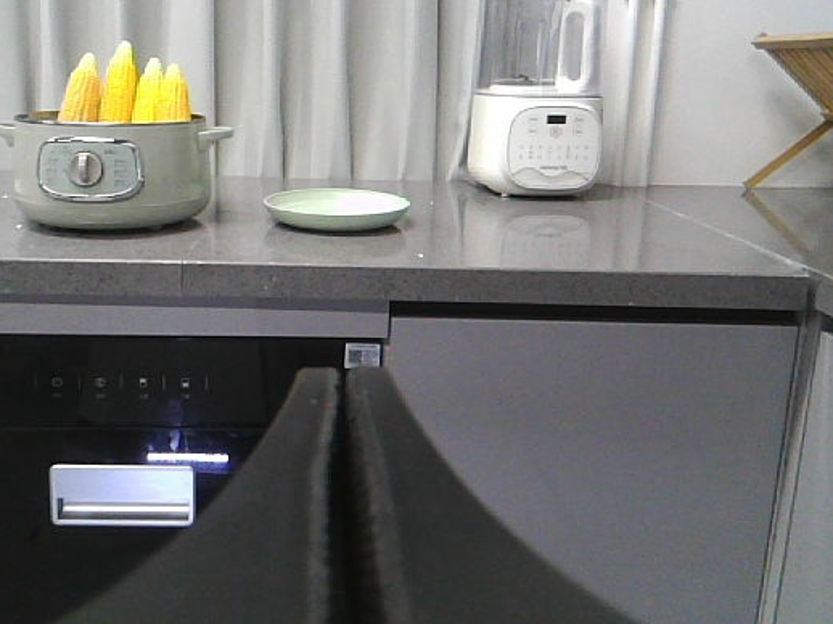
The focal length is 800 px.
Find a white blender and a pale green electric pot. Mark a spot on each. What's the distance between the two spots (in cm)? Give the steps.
White blender: at (534, 82), depth ≈ 133.0 cm
Pale green electric pot: at (106, 172), depth ≈ 91.8 cm
Gap in the image plane ≈ 61.3 cm
Depth gap = 133.0 − 91.8 = 41.2 cm
Total distance = √(gap in the image plane² + depth gap²) = √(61.3² + 41.2²) = 73.9 cm
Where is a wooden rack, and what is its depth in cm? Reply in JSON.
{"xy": [816, 76], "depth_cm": 132.5}
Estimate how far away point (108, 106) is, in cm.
108.3
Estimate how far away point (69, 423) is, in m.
0.901
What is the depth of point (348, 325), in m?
0.885
